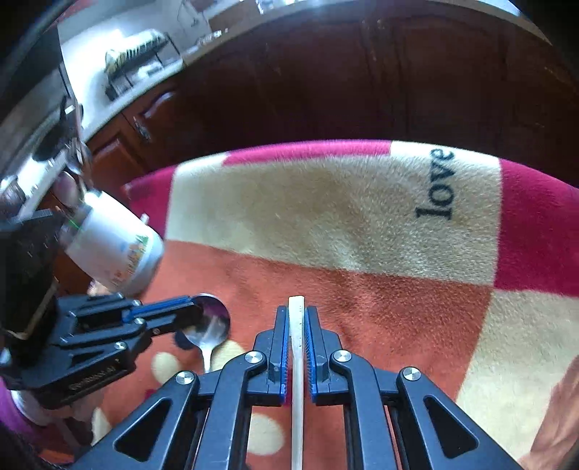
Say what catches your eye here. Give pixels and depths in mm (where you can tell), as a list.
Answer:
- metal spoon (212, 325): 165 mm
- dish rack (141, 58)
- pale chopstick (298, 380)

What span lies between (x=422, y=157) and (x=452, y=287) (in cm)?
8.7

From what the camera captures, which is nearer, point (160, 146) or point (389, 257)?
point (389, 257)

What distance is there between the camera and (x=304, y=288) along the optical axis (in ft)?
0.525

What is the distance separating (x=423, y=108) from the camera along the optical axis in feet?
1.740

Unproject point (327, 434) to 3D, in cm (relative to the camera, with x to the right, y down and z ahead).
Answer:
(2.2, 10.8, 10.2)

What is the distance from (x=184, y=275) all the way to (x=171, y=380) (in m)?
0.169

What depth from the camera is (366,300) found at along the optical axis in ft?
0.445

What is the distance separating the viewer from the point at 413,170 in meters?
0.124

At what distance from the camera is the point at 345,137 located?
80.7 centimetres

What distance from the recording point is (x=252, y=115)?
864 millimetres

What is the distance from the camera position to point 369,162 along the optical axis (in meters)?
0.139

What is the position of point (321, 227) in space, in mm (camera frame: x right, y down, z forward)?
(22, -21, 161)

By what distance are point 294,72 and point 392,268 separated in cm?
83.6

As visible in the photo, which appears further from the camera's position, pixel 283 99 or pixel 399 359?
pixel 283 99

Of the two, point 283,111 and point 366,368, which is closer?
point 366,368

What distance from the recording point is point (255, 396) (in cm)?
6.7

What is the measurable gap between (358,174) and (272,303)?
113mm
